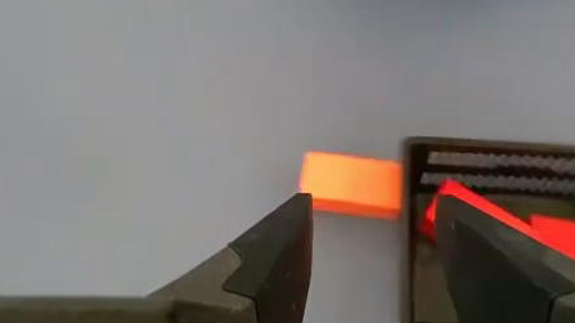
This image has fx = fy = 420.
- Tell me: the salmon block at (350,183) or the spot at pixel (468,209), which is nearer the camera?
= spot at pixel (468,209)
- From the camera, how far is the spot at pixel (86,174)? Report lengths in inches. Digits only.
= 11.8
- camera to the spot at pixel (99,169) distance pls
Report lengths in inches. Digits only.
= 11.9
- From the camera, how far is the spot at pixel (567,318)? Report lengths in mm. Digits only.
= 51
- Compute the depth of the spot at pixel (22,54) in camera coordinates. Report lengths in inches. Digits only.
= 13.5
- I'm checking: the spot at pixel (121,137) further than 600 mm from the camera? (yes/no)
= No.
